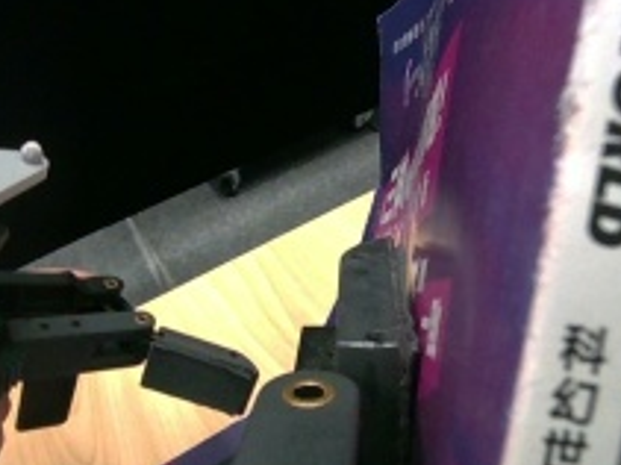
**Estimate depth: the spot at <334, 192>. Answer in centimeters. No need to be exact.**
154 centimeters.

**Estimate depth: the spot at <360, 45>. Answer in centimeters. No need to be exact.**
148 centimeters.

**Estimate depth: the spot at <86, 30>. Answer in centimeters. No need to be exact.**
117 centimeters.

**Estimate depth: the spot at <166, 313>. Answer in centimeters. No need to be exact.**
40 centimeters.

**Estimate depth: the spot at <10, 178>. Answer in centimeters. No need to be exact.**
20 centimeters.

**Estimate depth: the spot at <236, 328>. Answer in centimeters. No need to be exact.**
37 centimeters.

